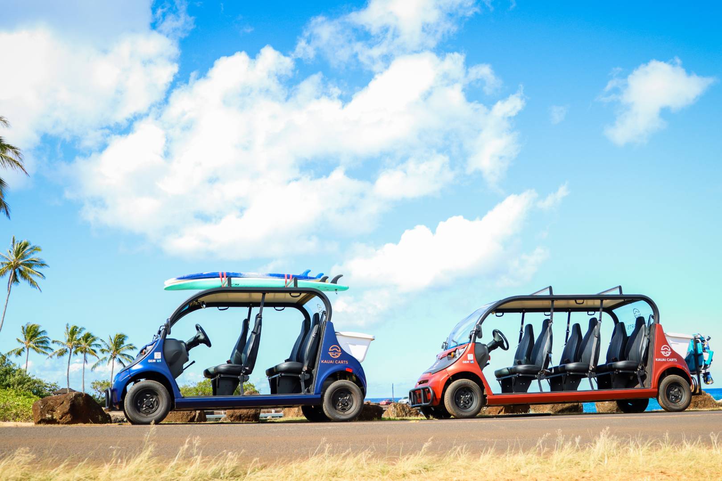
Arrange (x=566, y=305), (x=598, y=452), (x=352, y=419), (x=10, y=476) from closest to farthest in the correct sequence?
(x=10, y=476)
(x=598, y=452)
(x=352, y=419)
(x=566, y=305)

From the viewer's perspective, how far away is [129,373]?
1074cm

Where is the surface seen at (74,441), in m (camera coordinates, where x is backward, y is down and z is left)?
(-7.32, 2.05, 2.93)

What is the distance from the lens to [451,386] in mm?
12156

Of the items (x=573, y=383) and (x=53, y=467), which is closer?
(x=53, y=467)

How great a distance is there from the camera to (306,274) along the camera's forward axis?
1248 centimetres

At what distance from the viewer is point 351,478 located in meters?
5.84

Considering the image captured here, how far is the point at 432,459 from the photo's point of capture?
651 cm

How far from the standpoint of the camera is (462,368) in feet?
40.6

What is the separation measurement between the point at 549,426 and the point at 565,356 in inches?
191

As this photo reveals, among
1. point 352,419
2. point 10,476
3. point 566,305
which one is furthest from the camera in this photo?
point 566,305

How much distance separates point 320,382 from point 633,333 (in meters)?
6.38

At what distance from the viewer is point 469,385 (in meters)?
12.3

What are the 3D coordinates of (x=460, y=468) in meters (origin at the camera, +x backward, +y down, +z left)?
(-6.27, 2.00, -0.87)

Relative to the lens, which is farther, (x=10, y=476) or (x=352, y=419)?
(x=352, y=419)

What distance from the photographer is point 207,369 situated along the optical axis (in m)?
11.7

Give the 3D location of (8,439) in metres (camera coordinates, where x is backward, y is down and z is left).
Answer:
(-7.30, 2.03, 3.59)

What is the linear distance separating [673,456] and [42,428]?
7163 mm

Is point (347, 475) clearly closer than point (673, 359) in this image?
Yes

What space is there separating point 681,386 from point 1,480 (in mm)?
11839

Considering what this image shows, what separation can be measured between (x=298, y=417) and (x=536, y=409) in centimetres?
629

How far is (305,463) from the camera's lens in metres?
6.19

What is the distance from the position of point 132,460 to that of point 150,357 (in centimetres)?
514
